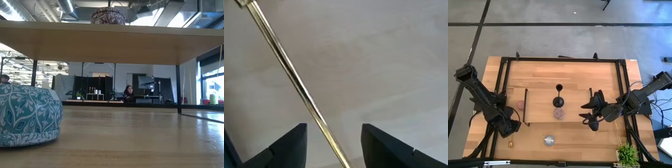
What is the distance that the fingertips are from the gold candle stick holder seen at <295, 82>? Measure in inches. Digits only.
2.0
